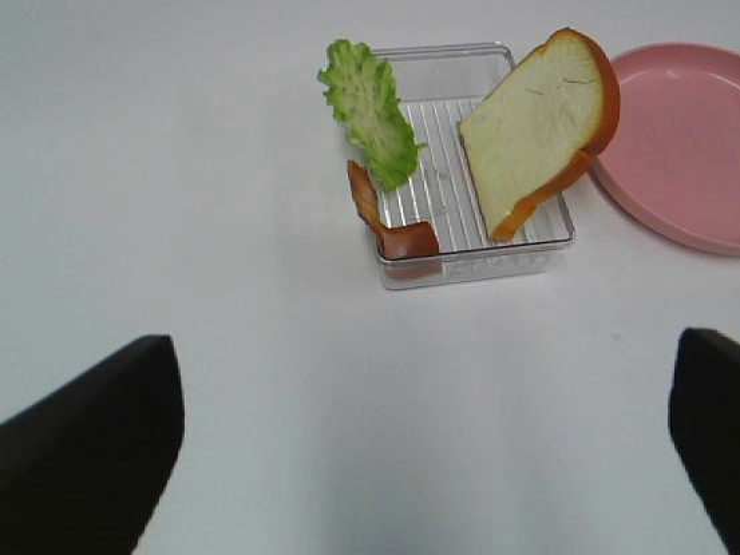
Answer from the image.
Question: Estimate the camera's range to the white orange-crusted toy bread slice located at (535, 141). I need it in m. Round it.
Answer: about 0.45 meters

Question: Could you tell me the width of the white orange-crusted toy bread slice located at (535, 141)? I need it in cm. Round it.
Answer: about 13 centimeters

